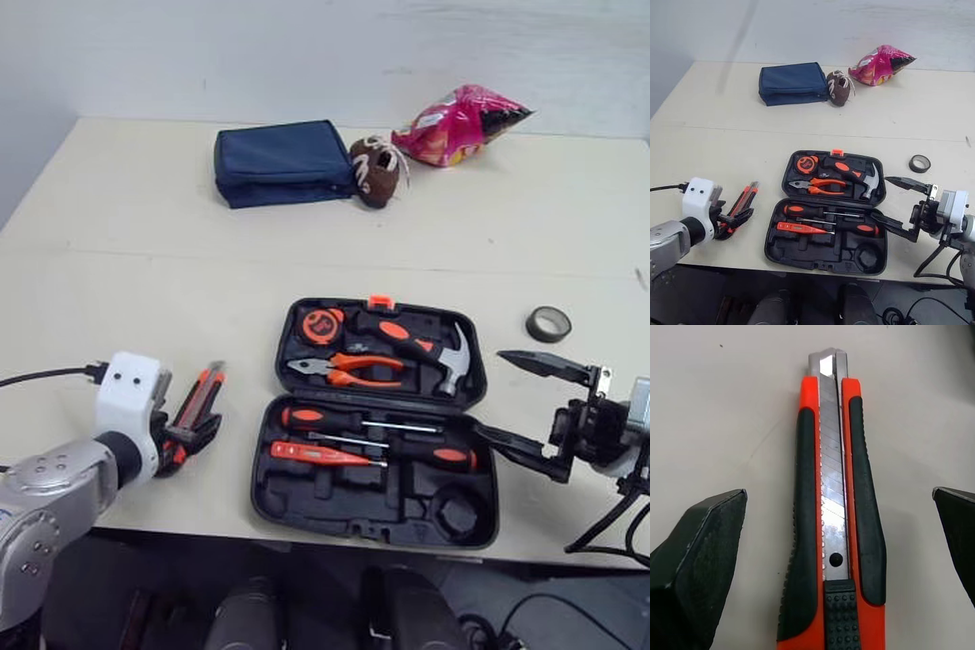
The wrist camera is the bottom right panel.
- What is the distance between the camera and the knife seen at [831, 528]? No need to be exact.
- 95 mm
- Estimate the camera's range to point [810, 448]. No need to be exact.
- 104 mm
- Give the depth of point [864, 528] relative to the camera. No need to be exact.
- 92 mm
